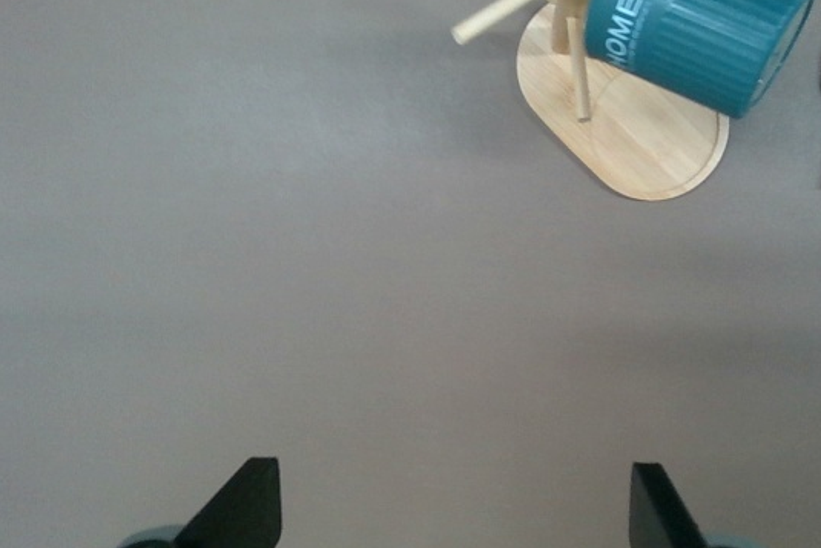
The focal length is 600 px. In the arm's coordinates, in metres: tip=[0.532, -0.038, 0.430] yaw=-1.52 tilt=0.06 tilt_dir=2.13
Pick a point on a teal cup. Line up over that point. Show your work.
Teal cup: at (695, 13)
Going straight down, the gripper lands at: (508, 282)
Error right in the picture: about 0.106 m
Error up in the picture: about 0.174 m
Picture right, in the arm's axes = (cos(yaw), sin(yaw)) = (cos(-1.52), sin(-1.52)) = (0.051, -0.999)
Picture up, in the arm's axes = (-sin(yaw), cos(yaw)) = (0.999, 0.051)
Move = error right * picture right + error up * picture up = 0.106 * (0.051, -0.999) + 0.174 * (0.999, 0.051) = (0.179, -0.097) m
Goal = tip + move = (0.532, -0.038) + (0.179, -0.097) = (0.711, -0.135) m
Distance to move = sqrt(0.179^2 + (-0.097)^2) = 0.204 m
Lined up before moving (within 0.02 m)? 0.204 >= 0.02, so no
